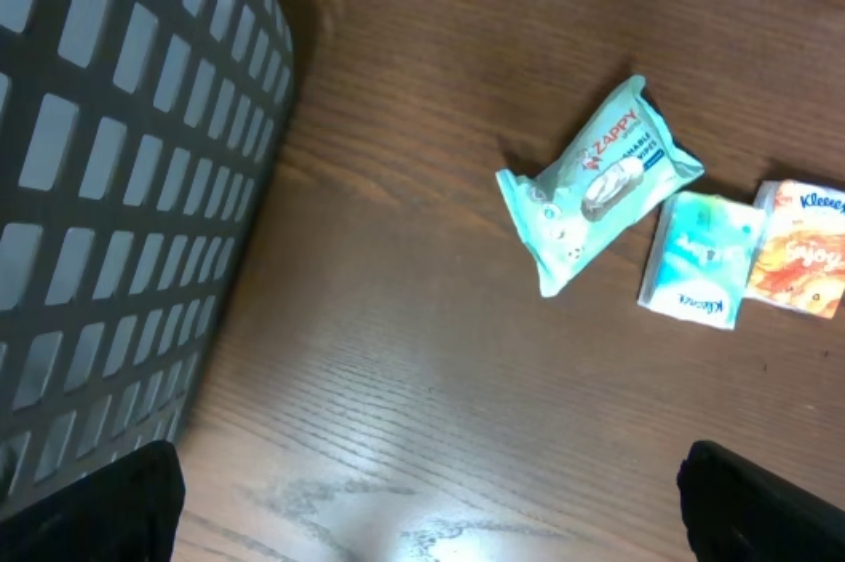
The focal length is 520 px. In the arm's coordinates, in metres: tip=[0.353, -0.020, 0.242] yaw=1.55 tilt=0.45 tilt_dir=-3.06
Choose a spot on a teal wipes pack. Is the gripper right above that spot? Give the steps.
Teal wipes pack: pixel (622, 168)
Spot straight below the gripper: (443, 336)
Offset right in the image: about 0.102 m
Offset up in the image: about 0.103 m
Image right, in the arm's axes = (cos(yaw), sin(yaw)) = (cos(1.55), sin(1.55)) = (0.021, 1.000)
Image up, in the arm's axes = (-sin(yaw), cos(yaw)) = (-1.000, 0.021)
Move = offset right * image right + offset up * image up = 0.102 * (0.021, 1.000) + 0.103 * (-1.000, 0.021) = (-0.101, 0.104) m
Goal = tip + move = (0.353, -0.020) + (-0.101, 0.104) = (0.252, 0.084) m
Length of the move = sqrt((-0.101)^2 + 0.104^2) = 0.145 m
Lined up (within 0.02 m)? 0.145 >= 0.02, so no
